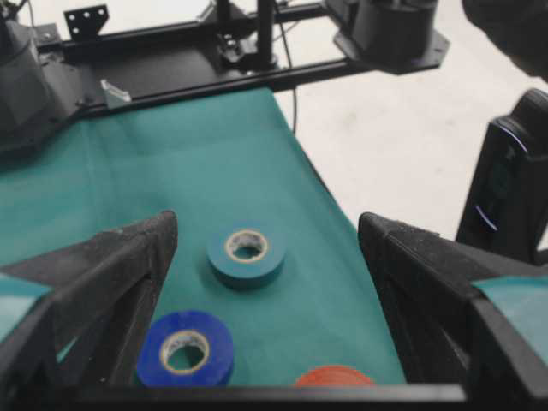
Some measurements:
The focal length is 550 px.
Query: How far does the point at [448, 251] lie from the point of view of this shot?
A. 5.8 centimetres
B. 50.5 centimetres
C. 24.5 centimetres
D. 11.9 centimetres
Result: D
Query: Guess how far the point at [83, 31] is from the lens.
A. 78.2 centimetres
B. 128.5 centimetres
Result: A
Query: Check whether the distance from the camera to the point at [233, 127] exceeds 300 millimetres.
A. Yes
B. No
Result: A
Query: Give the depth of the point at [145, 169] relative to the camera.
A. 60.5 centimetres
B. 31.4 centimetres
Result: A
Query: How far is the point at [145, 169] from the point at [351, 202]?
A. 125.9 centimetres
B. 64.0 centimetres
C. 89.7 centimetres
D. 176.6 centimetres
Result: A
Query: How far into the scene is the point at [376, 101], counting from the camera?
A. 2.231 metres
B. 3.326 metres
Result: A
